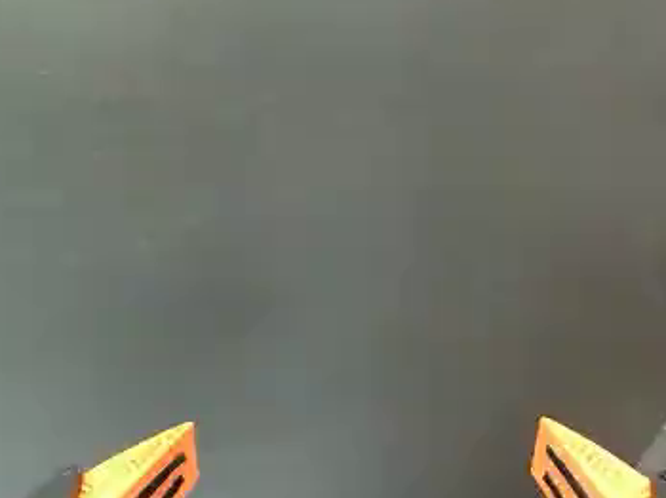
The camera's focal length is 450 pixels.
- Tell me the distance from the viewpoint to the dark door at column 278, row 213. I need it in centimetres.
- Roughly 32.1 centimetres.
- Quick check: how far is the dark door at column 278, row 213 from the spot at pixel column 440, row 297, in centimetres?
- Roughly 15.5 centimetres.
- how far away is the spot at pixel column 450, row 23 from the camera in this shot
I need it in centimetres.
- Roughly 29.3 centimetres.
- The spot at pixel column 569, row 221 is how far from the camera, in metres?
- Roughly 0.371 metres.
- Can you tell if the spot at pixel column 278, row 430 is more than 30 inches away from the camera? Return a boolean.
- False
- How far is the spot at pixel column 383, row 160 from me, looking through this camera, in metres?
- Roughly 0.320 metres.
